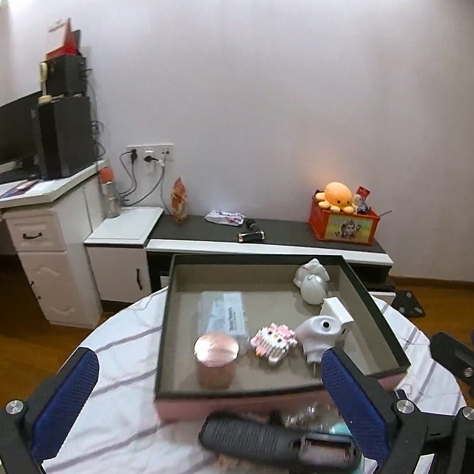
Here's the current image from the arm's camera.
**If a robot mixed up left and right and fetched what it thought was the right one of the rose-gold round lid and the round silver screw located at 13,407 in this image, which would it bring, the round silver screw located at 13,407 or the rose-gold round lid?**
the round silver screw

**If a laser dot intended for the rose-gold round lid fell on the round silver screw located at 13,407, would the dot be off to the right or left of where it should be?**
left

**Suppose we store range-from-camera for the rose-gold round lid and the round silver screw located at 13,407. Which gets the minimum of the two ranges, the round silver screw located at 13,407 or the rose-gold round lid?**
the round silver screw

